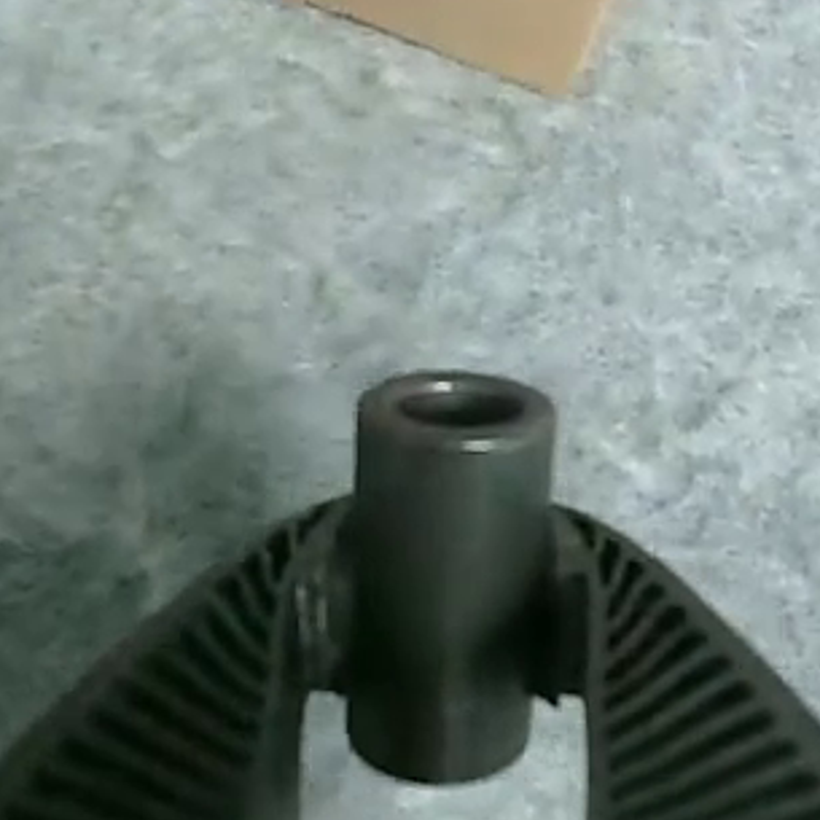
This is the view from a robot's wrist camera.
please estimate depth for the sleeve at (453,560) 10.8 cm
Do you know how wide the sleeve at (453,560) is? 1.9 cm
What would the sleeve at (453,560) measure tip to tip? 3.9 cm
